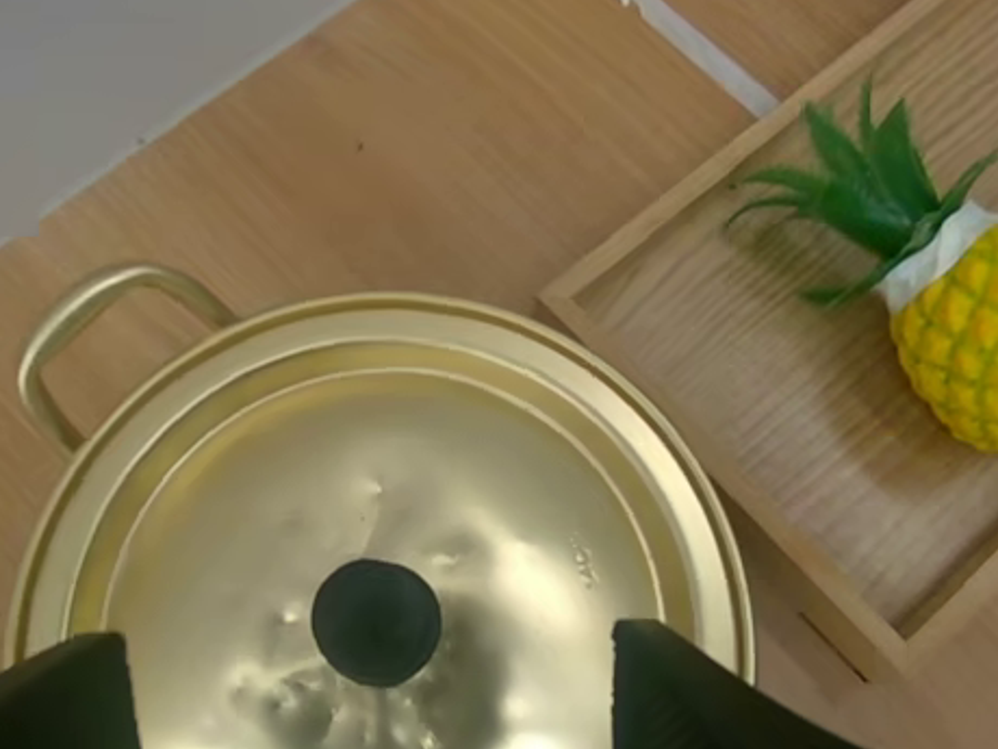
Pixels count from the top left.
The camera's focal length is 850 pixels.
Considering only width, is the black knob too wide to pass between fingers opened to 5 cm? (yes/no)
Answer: No.
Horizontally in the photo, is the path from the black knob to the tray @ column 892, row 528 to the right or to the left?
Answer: Right.
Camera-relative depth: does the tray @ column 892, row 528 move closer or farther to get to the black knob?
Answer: Closer.
